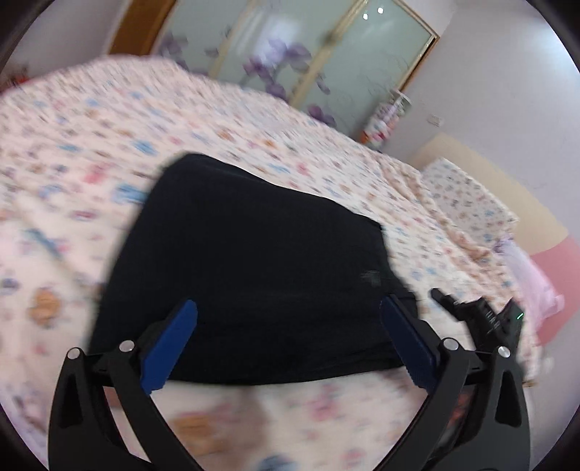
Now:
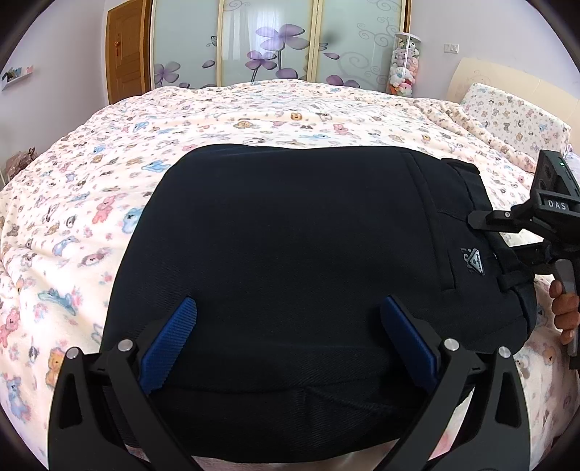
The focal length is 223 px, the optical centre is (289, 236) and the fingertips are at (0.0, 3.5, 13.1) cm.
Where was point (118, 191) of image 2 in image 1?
[108, 158]
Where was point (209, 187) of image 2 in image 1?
[198, 194]
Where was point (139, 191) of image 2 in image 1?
[128, 167]
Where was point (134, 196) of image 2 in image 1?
[125, 171]
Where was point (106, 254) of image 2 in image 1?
[95, 216]
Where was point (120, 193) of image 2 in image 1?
[111, 161]
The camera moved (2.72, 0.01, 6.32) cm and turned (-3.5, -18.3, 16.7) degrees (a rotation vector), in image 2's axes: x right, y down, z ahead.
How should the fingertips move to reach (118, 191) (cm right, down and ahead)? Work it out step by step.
Same point in image 1: (108, 158)
Lens distortion: too large to triangulate
Depth ~ 21.6 cm
Right of the camera ~ -21.6 cm
Down from the camera ~ -5.7 cm
Offset = (right, down, depth) - fingertips = (-21.6, -5.7, 21.6) - (0.0, 3.5, 13.1) = (-21.6, -9.2, 8.5) cm
Between the fingers? no
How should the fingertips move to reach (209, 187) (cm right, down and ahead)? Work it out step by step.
Same point in image 1: (198, 194)
Lens distortion: small
Corrected for the turn = (198, 194) rotated by (3.5, 18.3, -16.7) degrees = (263, 200)
Shift in x = 263 - 209 = 54 px
Pixels from centre = 263 - 289 = -26 px
Depth = (focal length * move right - pixels from centre * move ahead) / shift = (223 * 2.72 - (-26) * 6.32) / 54 = (606.56 - (-164.32)) / 54 = 770.88 / 54 = 14.3 cm
Right of the camera ~ -5.4 cm
Down from the camera ~ -3.4 cm
Offset = (right, down, depth) - fingertips = (-5.4, -3.4, 14.3) - (0.0, 3.5, 13.1) = (-5.4, -6.9, 1.2) cm
Between the fingers? no
